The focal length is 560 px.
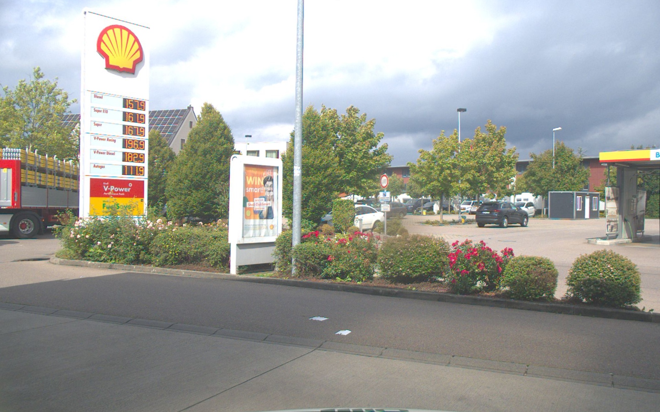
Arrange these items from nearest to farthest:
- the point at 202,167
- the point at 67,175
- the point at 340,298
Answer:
1. the point at 340,298
2. the point at 67,175
3. the point at 202,167

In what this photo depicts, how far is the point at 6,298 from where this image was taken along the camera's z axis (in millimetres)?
9503

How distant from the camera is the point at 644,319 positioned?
7763 mm

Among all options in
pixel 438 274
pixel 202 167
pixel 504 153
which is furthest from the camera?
pixel 504 153

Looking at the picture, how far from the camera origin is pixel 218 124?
33.4 meters

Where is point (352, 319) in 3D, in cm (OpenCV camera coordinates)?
(24, 154, 770)

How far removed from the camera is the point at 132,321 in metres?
7.68

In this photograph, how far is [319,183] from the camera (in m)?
26.4

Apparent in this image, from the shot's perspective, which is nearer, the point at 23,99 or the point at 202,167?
the point at 202,167

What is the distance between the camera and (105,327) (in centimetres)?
741

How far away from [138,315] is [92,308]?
954 millimetres

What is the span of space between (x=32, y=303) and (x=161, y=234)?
4.93 meters

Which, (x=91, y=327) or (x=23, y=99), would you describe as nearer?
(x=91, y=327)

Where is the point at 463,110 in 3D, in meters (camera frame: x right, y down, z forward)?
(9.66, -6.70, 41.99)

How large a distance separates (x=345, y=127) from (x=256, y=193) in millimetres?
18077

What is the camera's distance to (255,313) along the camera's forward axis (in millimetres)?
8174

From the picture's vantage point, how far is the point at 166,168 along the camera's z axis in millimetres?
37858

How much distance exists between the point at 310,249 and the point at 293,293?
1.62 meters

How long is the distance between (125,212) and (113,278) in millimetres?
2693

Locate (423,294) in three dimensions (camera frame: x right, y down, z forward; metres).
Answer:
(1.51, 1.51, 9.50)

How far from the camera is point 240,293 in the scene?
9999 mm

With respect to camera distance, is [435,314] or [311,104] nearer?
[435,314]

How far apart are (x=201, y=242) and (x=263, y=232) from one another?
5.32 feet
